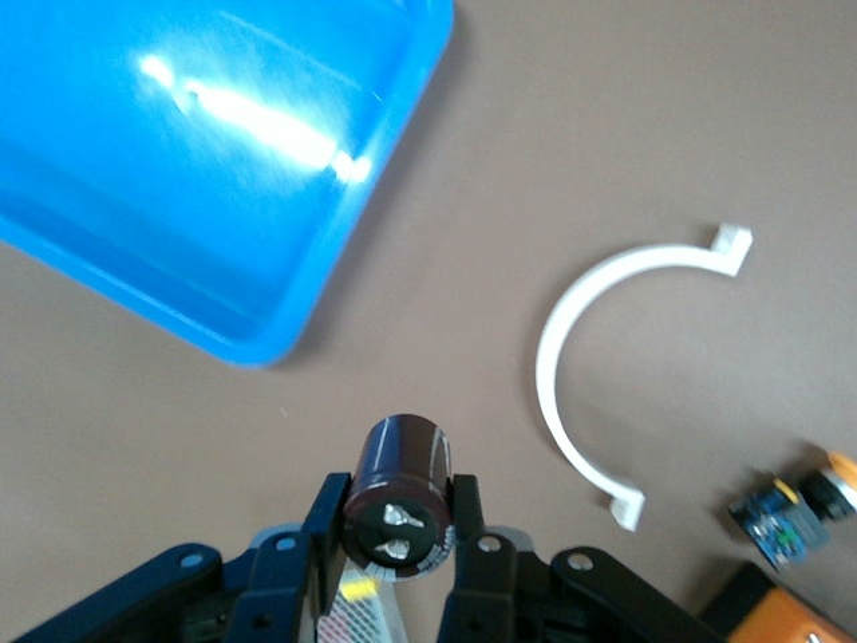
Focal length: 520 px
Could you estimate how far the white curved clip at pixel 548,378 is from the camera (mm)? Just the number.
323
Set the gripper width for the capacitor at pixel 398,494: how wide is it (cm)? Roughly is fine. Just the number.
3
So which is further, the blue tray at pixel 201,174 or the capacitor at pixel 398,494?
blue tray
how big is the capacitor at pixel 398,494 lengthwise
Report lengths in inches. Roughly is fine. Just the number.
2
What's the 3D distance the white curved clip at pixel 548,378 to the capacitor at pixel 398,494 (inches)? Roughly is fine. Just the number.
8
